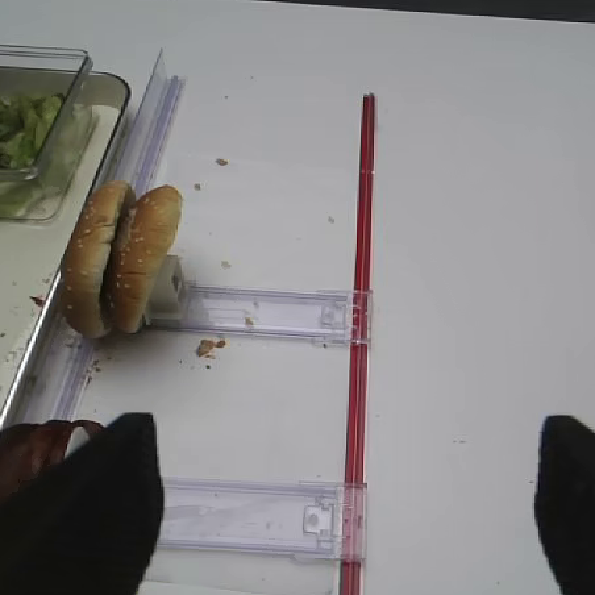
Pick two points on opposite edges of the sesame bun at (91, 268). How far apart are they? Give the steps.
Real size ≈ 8.2 cm
Endpoints: (79, 332), (108, 183)
Size in the image = sqrt((108 - 79)^2 + (332 - 183)^2) = 152 px
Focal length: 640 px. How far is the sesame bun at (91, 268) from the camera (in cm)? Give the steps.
Depth = focal length * real size / size in the image = 640 * 8.2 / 152 = 34.5 cm
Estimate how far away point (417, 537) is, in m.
0.334
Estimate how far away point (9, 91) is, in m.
0.482
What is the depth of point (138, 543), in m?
0.108
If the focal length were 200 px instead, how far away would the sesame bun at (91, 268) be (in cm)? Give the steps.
Depth = focal length * real size / size in the image = 200 * 8.2 / 152 = 10.8 cm
